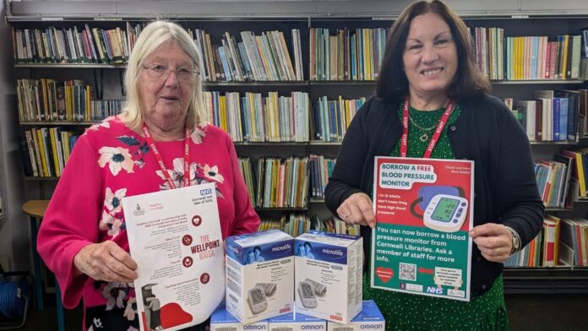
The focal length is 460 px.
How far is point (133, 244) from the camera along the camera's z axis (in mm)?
1209

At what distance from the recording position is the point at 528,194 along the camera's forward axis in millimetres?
1345

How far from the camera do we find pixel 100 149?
1399 millimetres

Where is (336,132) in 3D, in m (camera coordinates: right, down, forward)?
(0.35, -0.27, 3.79)

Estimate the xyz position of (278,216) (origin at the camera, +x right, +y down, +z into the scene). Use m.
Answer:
(-0.14, 0.46, 4.15)

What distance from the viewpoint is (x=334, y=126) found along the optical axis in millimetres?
3777

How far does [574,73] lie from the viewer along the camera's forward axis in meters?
3.74

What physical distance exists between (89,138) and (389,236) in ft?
3.15

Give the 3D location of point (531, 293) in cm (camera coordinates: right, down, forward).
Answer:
(212, 114, 407)

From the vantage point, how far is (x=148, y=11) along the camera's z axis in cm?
388

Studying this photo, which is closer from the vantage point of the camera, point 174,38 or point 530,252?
point 174,38

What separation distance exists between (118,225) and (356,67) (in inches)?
108

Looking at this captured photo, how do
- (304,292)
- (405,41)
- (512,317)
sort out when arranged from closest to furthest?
1. (304,292)
2. (405,41)
3. (512,317)

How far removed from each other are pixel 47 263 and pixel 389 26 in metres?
3.29

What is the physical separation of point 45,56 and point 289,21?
2031 mm

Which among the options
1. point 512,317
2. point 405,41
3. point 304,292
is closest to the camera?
point 304,292

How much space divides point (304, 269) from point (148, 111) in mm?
736

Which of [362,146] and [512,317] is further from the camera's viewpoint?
[512,317]

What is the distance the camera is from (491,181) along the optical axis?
1.38 metres

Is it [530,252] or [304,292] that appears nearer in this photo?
[304,292]

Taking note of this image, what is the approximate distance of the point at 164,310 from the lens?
1243 mm

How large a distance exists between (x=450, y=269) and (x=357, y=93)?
2989 mm

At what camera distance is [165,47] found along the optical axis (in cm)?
148
